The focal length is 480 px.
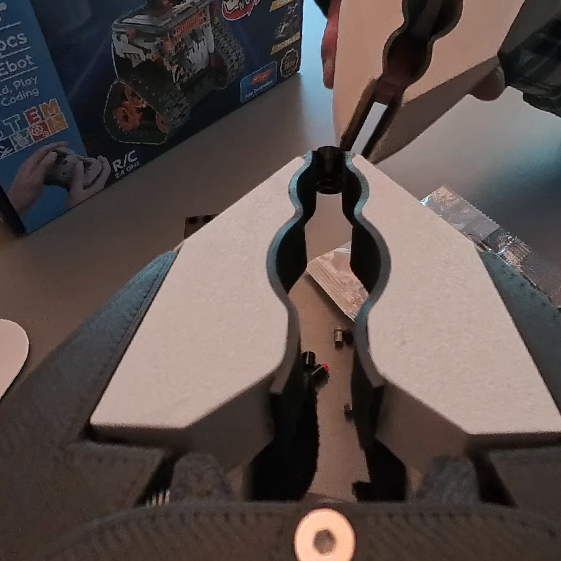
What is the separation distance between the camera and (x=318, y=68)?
50.3cm

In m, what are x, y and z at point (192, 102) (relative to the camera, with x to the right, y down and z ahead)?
(-0.075, -0.156, 0.405)

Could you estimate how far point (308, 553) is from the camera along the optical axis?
0.056 metres

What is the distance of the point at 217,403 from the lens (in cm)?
7.1

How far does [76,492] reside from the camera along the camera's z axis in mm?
64

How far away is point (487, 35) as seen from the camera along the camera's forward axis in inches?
6.12

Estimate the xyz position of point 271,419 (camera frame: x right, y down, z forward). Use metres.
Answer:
(-0.001, 0.020, 0.076)

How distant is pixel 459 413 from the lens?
2.63 inches

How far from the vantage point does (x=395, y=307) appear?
0.082 m

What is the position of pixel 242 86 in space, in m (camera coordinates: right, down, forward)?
(-0.036, -0.187, 0.441)

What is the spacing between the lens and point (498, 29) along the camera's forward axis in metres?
0.156

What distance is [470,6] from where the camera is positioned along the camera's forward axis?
15.7 cm
